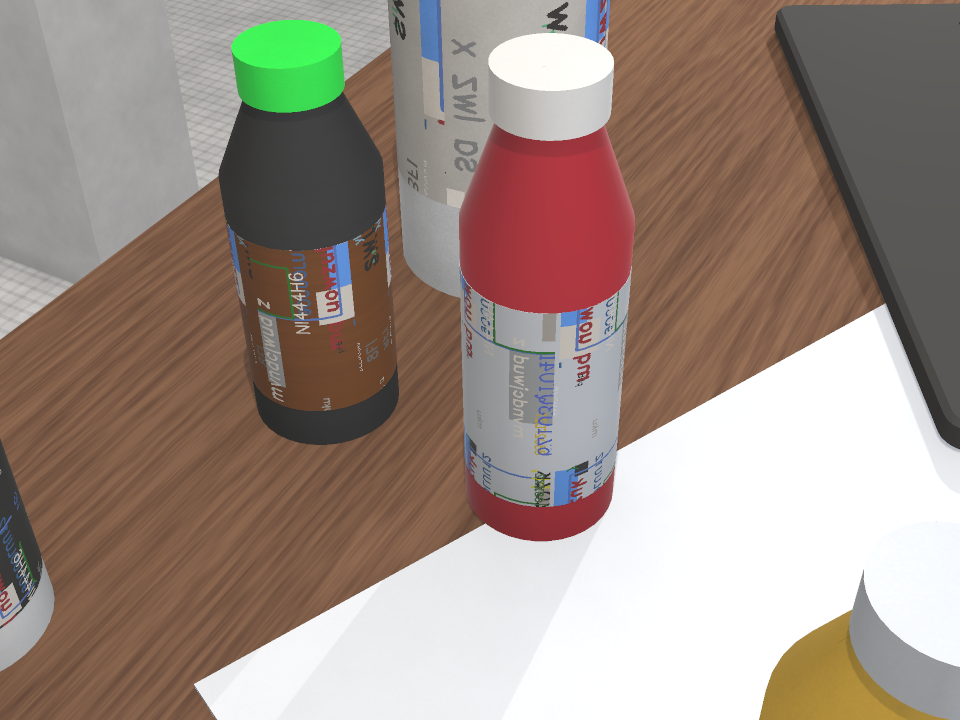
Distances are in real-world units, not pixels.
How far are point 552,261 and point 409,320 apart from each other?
0.156 m

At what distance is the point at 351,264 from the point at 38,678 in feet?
0.471

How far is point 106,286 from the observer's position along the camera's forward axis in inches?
18.75

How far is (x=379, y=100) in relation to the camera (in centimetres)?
58.6

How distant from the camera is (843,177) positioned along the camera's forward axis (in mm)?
510

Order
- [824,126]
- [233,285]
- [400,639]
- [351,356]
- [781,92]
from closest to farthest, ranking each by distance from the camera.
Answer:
1. [400,639]
2. [351,356]
3. [233,285]
4. [824,126]
5. [781,92]

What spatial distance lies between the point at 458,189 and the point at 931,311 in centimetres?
17.1

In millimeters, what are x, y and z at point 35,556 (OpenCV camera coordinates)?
(-122, 54, 344)

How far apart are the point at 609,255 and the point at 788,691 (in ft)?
0.418

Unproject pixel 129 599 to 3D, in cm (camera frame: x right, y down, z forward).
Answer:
(-10.1, 6.9, 36.0)

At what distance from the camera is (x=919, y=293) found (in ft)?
1.461

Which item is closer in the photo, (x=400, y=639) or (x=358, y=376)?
(x=400, y=639)

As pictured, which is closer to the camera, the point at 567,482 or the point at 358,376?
the point at 567,482

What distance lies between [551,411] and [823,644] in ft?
0.435

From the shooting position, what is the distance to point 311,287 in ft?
1.206

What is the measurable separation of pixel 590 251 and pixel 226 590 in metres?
0.147

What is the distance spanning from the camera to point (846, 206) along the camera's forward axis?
50.7 centimetres

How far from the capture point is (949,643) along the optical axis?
7.49 inches

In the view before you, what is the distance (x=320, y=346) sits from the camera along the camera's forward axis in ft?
1.253

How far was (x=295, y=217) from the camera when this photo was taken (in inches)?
13.84

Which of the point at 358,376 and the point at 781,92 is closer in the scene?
the point at 358,376

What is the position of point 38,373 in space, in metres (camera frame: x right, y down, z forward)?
(-0.154, 0.005, 0.438)

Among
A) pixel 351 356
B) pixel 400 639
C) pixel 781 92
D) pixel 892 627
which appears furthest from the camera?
pixel 781 92
